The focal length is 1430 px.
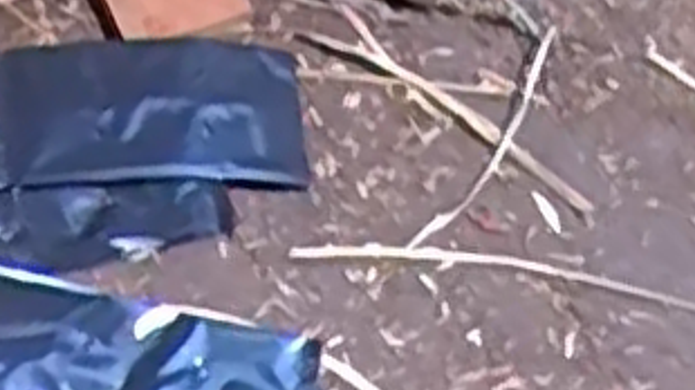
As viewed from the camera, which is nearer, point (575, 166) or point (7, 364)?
point (7, 364)

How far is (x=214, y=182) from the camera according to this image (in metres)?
0.65

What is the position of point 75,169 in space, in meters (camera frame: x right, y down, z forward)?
(-0.122, -0.011, 0.633)

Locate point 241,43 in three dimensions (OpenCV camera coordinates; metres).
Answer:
(-0.050, -0.071, 0.673)

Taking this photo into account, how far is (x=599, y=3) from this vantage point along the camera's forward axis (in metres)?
0.72

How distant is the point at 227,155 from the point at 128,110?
0.05 meters

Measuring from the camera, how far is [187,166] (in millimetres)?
643

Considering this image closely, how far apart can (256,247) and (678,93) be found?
223mm

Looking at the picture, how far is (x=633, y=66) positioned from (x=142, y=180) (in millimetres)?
248

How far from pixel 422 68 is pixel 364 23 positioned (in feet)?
0.12

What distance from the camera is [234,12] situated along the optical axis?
68.2 cm

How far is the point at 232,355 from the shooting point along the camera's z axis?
2.041ft

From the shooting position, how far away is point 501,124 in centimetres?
68.6

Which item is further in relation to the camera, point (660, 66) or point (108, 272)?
point (660, 66)

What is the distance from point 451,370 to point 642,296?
9.6 centimetres

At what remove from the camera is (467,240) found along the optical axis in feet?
2.18

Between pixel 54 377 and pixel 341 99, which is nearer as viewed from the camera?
pixel 54 377

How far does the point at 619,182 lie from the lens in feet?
2.25

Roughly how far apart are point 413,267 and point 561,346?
0.243 ft

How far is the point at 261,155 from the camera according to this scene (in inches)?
26.13

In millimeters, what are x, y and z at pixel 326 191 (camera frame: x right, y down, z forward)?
(-10, -2, 668)
